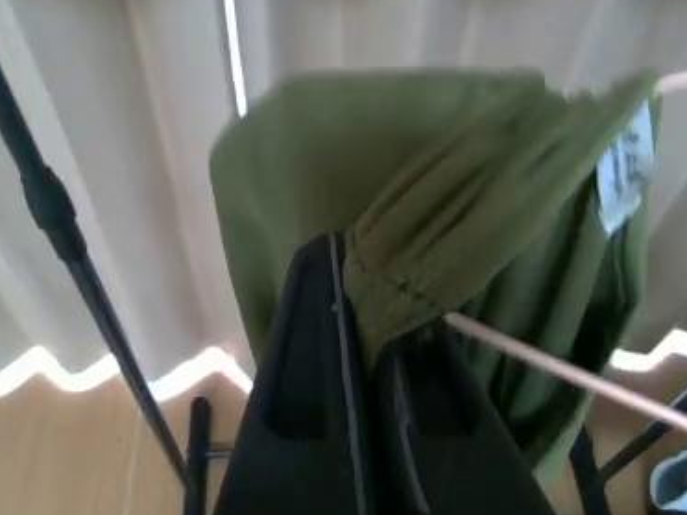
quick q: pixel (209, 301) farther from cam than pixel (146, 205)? yep
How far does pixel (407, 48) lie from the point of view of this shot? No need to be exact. 29 inches
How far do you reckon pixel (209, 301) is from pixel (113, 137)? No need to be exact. 17 inches
